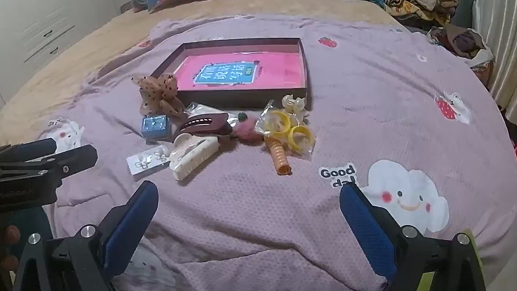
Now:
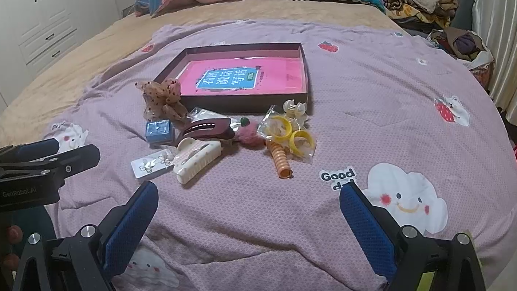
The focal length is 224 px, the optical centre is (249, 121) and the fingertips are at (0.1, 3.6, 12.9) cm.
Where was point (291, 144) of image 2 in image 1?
[290, 140]
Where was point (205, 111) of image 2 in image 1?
[202, 106]
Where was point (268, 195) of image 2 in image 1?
[266, 192]
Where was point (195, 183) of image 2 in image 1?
[192, 179]
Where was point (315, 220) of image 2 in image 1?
[314, 218]
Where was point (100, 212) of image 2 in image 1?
[96, 210]
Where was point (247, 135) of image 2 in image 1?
[244, 131]
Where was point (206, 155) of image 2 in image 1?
[203, 151]
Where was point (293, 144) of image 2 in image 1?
[292, 140]
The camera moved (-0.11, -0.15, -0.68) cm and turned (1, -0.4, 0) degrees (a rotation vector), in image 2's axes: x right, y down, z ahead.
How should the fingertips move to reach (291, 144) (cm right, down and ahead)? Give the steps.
Same point in image 1: (290, 140)
Lens distortion: small
With the camera's turn undone = (290, 140) rotated by (-1, 0.4, 0) degrees = (292, 144)
Shift in x = 292 - 291 = 1 px, too small to triangulate
Depth by eye ≈ 29.1 cm
Right of the camera = (x - centre x) · depth / focal length = (291 - 249) · 29.1 / 224 = 5.5 cm
Down from the camera = (y - centre y) · depth / focal length = (144 - 121) · 29.1 / 224 = 3.0 cm
From the fingertips = (right, down, depth) - fingertips = (5.5, 3.0, 29.1) - (0.1, 3.6, 12.9) = (5.4, -0.6, 16.2) cm
Between the fingers? no
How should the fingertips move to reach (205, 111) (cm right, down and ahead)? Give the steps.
Same point in image 1: (202, 106)
Lens distortion: small
With the camera's turn undone = (202, 106) rotated by (-1, 0.4, 0) degrees = (204, 110)
Shift in x = 204 - 205 = -1 px, too small to triangulate
Depth by eye ≈ 35.6 cm
Right of the camera ≈ -7.1 cm
Down from the camera ≈ -1.7 cm
From the fingertips = (right, down, depth) - fingertips = (-7.1, -1.7, 35.6) - (0.1, 3.6, 12.9) = (-7.2, -5.3, 22.7) cm
Between the fingers? no
